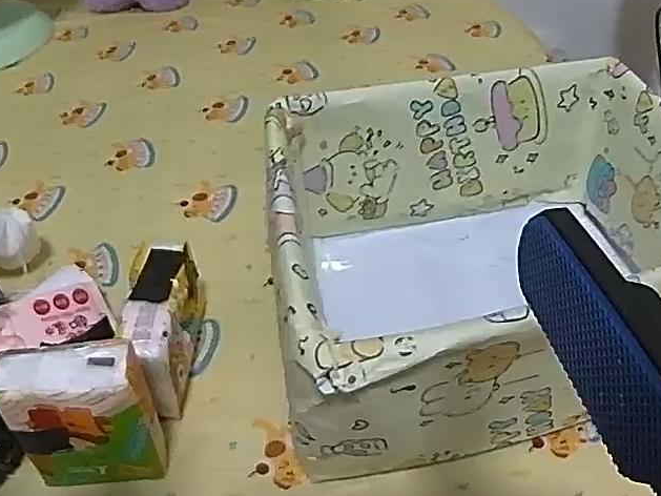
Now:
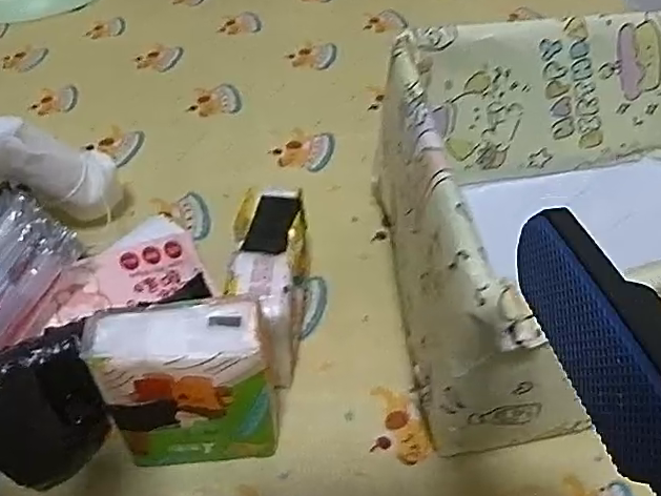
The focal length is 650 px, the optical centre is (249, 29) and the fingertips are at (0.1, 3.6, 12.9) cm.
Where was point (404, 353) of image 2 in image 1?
[283, 388]
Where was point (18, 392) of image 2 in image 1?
out of view
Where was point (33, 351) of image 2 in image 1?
out of view
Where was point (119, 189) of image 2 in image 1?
[37, 242]
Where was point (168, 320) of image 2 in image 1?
[54, 359]
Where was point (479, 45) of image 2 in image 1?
[349, 109]
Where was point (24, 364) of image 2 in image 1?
out of view
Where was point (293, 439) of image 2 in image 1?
[181, 464]
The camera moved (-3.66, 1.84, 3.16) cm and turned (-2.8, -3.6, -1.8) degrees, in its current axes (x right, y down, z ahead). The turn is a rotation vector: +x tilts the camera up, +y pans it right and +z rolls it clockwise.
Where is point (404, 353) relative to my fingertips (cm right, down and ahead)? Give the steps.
Same point in image 1: (283, 388)
Lens distortion: too large to triangulate
Depth by eye ≈ 24.4 cm
Right of the camera ≈ 6.5 cm
Down from the camera ≈ 13.6 cm
From the fingertips = (right, down, depth) − fingertips = (6.5, 13.6, 24.4) − (0.1, 3.6, 12.9) = (6.4, 10.0, 11.5) cm
Between the fingers? no
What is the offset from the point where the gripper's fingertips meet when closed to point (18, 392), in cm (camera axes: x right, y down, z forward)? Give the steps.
Same point in image 1: out of view, so can't triangulate
Depth by eye ≈ 19.2 cm
Right of the camera ≈ -8.1 cm
Down from the camera ≈ 12.7 cm
From the fingertips = (right, down, depth) − fingertips = (-8.1, 12.7, 19.2) − (0.1, 3.6, 12.9) = (-8.2, 9.1, 6.3) cm
Between the fingers? no
